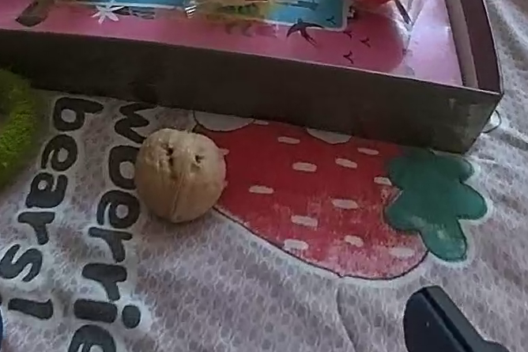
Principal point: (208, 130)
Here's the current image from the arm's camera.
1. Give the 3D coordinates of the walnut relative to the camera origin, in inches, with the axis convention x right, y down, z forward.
(-0.3, 0.3, 6.4)
